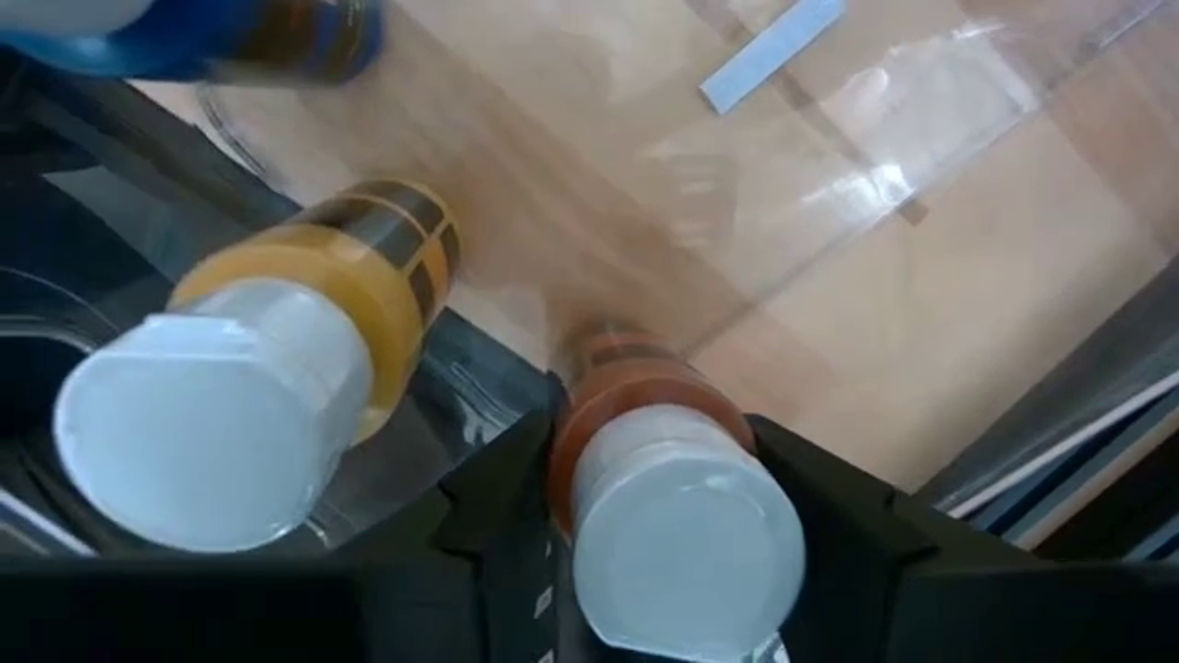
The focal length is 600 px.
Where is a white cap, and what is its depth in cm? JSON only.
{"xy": [207, 415], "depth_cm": 6.0}
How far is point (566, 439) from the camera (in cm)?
8.8
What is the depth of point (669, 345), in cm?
17.7
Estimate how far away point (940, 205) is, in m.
0.168
